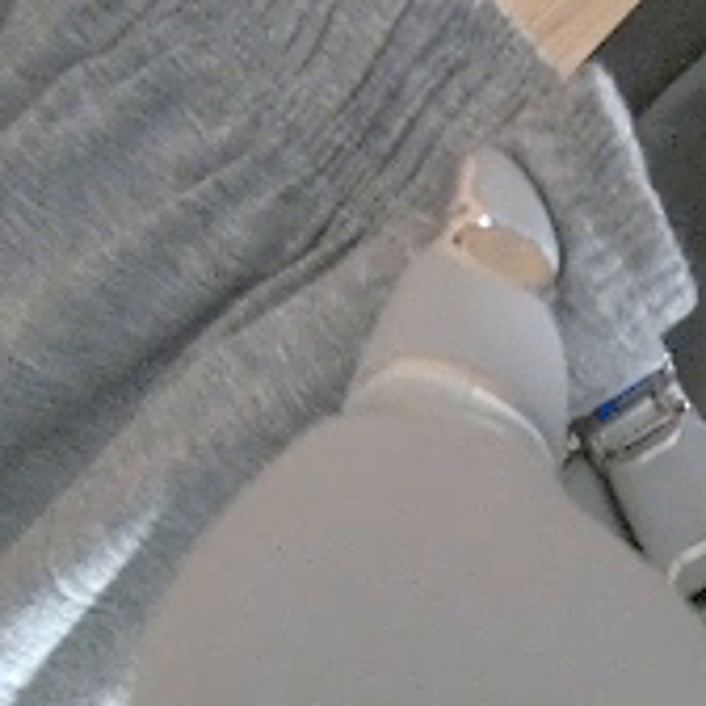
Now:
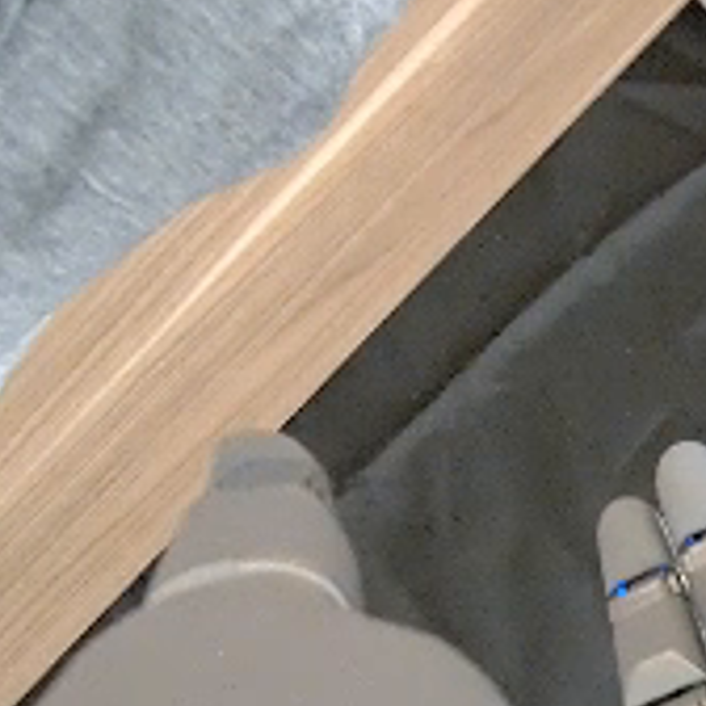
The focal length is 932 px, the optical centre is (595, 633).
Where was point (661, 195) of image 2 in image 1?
out of view
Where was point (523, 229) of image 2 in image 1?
out of view
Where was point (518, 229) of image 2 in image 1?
out of view
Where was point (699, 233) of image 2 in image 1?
out of view
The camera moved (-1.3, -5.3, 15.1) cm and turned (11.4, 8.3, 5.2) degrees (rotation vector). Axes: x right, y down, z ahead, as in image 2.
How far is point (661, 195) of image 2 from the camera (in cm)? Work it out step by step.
Same point in image 1: out of view, so can't triangulate
Depth: about 53.0 cm
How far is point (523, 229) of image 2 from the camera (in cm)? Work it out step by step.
Same point in image 1: out of view, so can't triangulate
Depth: about 53.1 cm
